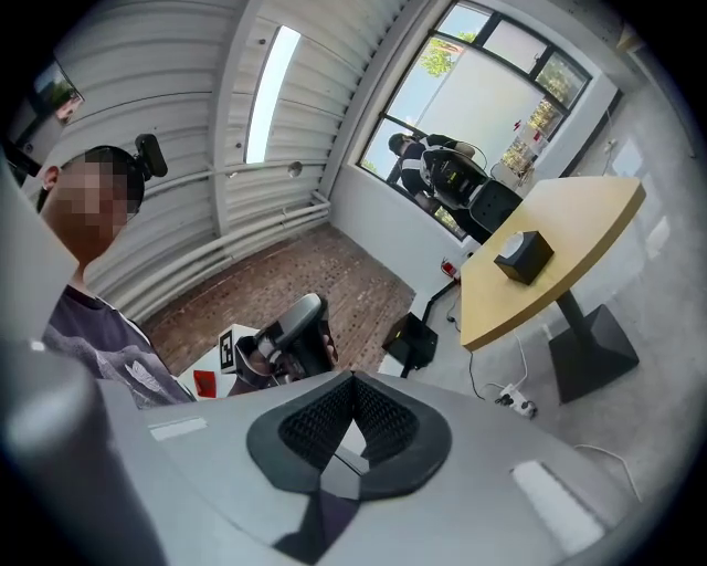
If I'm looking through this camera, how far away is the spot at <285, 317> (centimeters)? 20.4 cm
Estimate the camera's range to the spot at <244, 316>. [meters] 1.525 m
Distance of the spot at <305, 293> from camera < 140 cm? no
